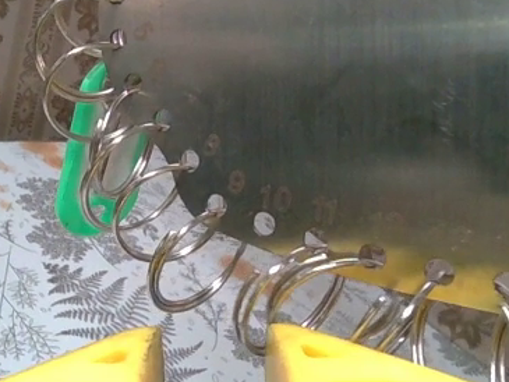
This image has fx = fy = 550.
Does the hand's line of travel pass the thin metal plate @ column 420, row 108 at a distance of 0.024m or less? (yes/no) No.
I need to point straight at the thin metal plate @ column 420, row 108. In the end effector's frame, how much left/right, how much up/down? 0.031m right / 0.042m up.
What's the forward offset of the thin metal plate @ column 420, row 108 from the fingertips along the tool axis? About 0.007m.
